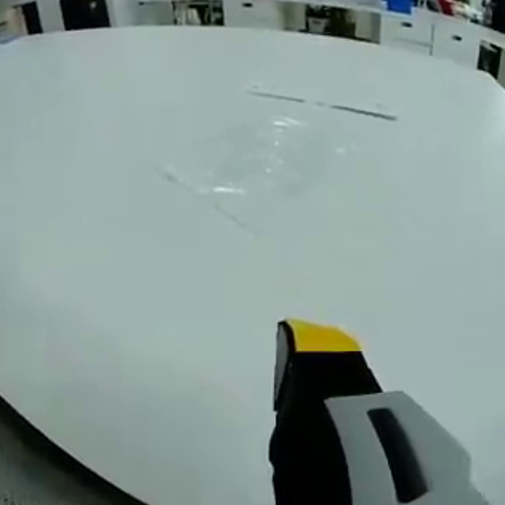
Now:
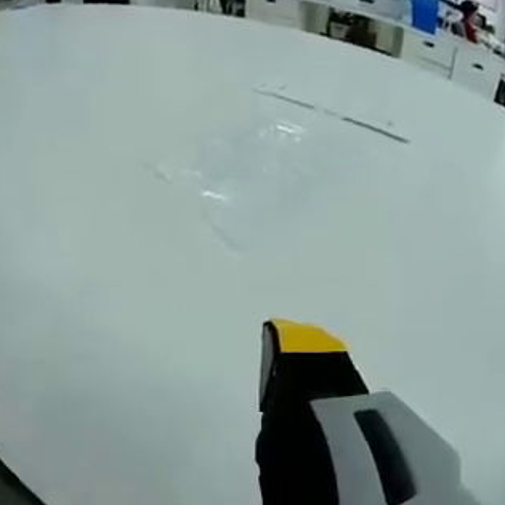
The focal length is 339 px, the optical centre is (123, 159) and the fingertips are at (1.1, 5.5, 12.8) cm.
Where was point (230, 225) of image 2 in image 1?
[240, 217]
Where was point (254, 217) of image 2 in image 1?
[263, 205]
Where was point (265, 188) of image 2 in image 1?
[269, 178]
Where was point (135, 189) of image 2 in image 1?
[149, 195]
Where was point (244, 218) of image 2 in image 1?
[253, 210]
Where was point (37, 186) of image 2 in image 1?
[57, 205]
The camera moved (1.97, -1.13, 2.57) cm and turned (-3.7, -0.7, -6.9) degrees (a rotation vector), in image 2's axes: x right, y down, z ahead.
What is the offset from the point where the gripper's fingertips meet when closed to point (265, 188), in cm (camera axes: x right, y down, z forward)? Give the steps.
Match in image 1: (269, 178)
Lens distortion: too large to triangulate
Depth by eye: about 33.4 cm
Right of the camera: about 14.9 cm
Down from the camera: about 3.1 cm
From the fingertips = (right, down, depth) - fingertips = (14.9, 3.1, 33.4) - (1.1, 5.5, 12.8) = (13.8, -2.4, 20.6) cm
Would the fingertips close on that exact spot? no
